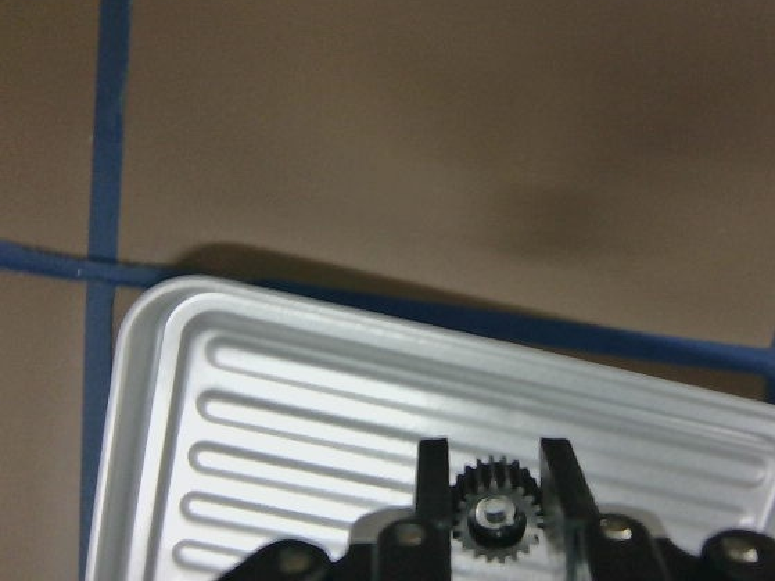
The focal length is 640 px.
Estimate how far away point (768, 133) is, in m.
0.223
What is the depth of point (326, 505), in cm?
25.0
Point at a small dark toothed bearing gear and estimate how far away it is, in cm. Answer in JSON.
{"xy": [497, 508], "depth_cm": 14.3}
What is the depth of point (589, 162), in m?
0.226
